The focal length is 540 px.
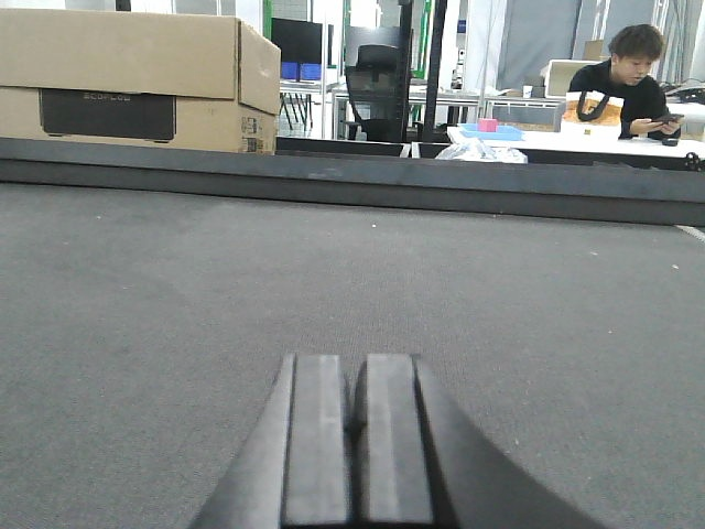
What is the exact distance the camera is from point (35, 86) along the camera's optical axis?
934 mm

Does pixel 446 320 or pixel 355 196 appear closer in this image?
pixel 446 320

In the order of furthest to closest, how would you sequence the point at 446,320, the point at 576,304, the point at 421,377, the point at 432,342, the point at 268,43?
1. the point at 268,43
2. the point at 576,304
3. the point at 446,320
4. the point at 432,342
5. the point at 421,377

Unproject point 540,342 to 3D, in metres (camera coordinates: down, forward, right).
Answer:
(0.085, 0.487, 0.168)

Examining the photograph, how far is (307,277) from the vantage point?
0.610 m

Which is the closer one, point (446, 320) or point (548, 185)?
point (446, 320)

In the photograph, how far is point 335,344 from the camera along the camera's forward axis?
471mm

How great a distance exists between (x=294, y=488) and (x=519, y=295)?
1.768 feet

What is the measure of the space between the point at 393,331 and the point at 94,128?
0.716 meters

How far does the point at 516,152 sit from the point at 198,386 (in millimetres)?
1355

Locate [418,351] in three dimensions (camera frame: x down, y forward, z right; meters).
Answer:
(0.089, 0.464, 0.057)

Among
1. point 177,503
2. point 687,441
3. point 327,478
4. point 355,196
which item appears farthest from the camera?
point 355,196

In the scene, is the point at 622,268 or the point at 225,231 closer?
the point at 622,268

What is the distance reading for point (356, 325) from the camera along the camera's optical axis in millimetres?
505

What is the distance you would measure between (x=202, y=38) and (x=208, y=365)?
645mm

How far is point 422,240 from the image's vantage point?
0.745m

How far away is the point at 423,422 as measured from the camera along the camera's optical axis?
0.296 feet

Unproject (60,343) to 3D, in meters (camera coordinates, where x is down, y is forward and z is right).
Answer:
(0.080, 0.453, -0.241)

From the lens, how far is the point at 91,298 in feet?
1.768

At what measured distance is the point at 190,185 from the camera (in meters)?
0.937

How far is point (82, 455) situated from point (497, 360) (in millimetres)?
310

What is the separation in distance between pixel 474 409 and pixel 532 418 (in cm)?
4.0

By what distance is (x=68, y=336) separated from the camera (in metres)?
0.466
